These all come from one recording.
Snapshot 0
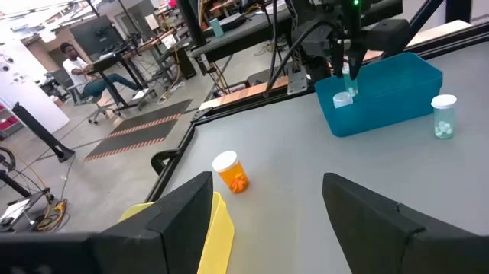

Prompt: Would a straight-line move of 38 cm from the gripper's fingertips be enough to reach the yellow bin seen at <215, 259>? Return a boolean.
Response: True

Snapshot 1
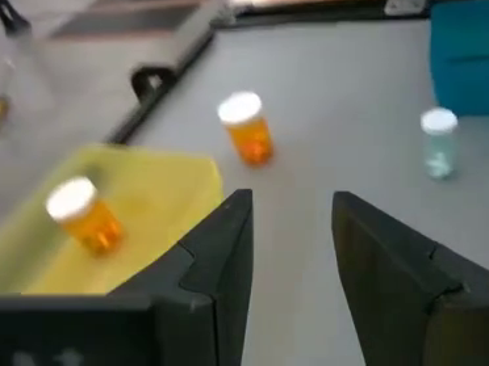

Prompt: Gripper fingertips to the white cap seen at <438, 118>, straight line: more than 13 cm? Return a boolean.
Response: True

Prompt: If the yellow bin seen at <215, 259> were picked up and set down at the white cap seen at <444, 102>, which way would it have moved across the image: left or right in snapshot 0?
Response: Right

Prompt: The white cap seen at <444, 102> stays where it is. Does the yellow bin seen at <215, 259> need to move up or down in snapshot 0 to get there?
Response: Up

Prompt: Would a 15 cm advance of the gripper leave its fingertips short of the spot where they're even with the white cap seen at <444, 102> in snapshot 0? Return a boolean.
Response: True

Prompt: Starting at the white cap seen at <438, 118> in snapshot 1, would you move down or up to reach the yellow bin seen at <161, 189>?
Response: Down

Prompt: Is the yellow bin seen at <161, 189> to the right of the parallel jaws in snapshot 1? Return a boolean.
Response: False

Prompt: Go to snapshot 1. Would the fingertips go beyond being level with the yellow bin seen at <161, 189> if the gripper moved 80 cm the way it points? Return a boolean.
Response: True

